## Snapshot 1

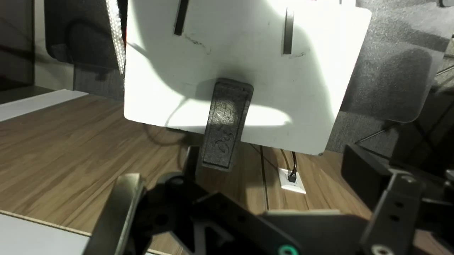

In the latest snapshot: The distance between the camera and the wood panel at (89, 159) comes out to 30 inches.
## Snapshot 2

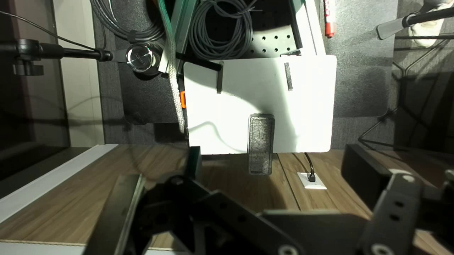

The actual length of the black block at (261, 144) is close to 5 inches.
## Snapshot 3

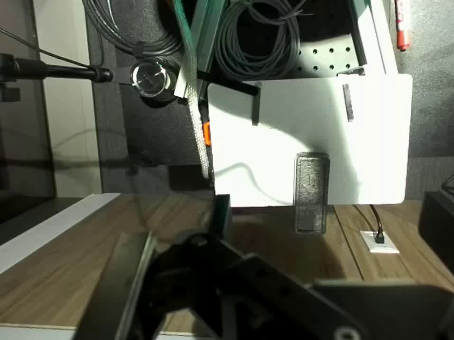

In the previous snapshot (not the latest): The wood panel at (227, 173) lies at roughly 46 inches from the camera.
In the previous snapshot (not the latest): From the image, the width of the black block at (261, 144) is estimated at 2 inches.
